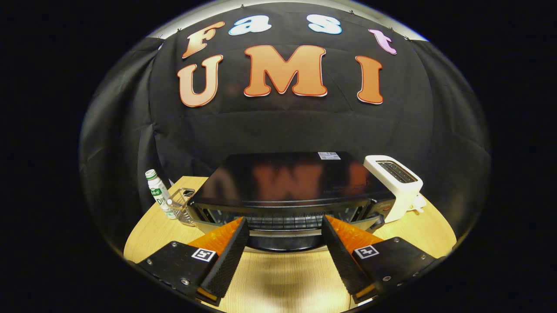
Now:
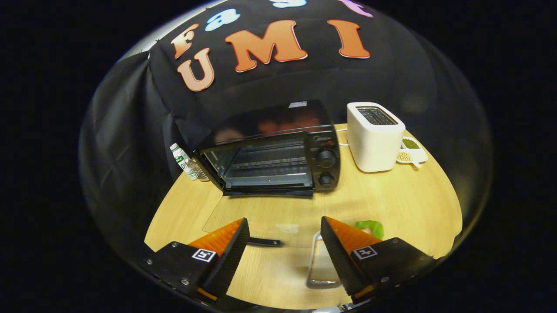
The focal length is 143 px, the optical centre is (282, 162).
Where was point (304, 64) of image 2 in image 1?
[320, 104]
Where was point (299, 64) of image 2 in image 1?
[315, 102]
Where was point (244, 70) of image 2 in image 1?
[253, 95]
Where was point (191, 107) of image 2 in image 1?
[176, 124]
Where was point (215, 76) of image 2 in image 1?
[217, 93]
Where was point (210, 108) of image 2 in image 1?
[199, 131]
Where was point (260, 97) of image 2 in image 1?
[262, 132]
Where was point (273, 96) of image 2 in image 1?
[278, 133]
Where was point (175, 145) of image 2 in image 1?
[152, 172]
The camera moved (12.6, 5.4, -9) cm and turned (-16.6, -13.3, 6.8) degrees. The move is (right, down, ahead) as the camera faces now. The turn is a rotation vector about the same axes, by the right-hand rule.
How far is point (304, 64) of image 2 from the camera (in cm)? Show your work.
Match in image 1: (320, 104)
Lens distortion: too large to triangulate
Depth ≈ 47.2 cm
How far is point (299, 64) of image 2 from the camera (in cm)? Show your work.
Match in image 1: (315, 102)
Lens distortion: too large to triangulate
Depth ≈ 47.2 cm
